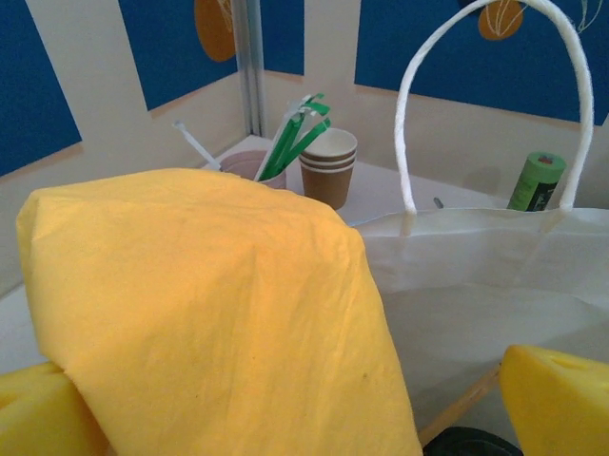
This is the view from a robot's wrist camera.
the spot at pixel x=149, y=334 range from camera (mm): 83
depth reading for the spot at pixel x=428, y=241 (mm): 171
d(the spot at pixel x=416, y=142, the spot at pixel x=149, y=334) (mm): 724
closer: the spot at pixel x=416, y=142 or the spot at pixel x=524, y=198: spot at pixel x=524, y=198
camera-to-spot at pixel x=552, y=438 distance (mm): 75
